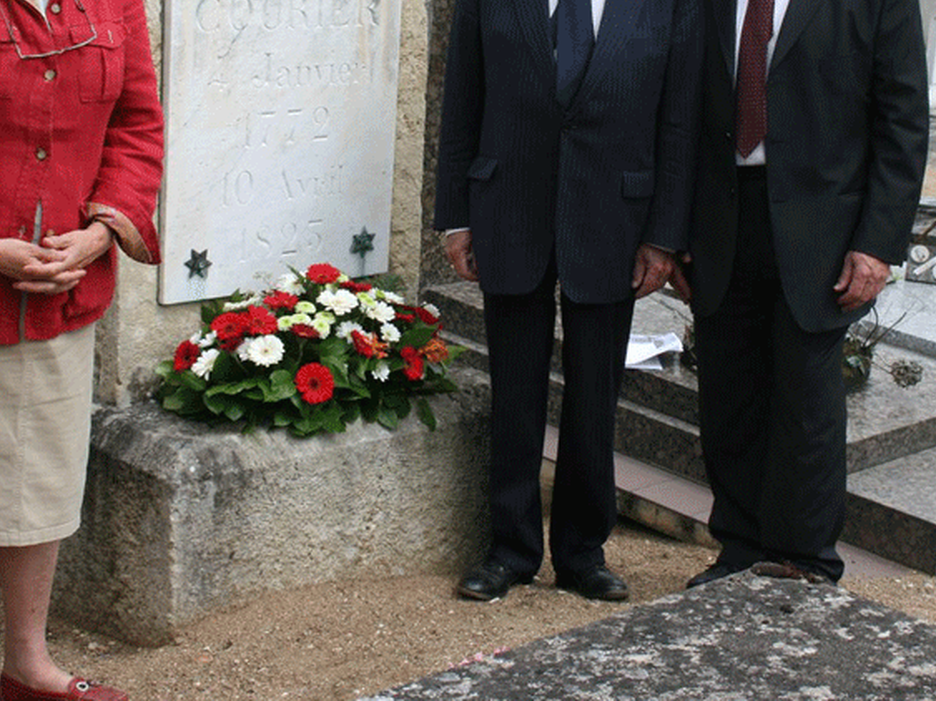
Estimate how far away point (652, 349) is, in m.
5.36
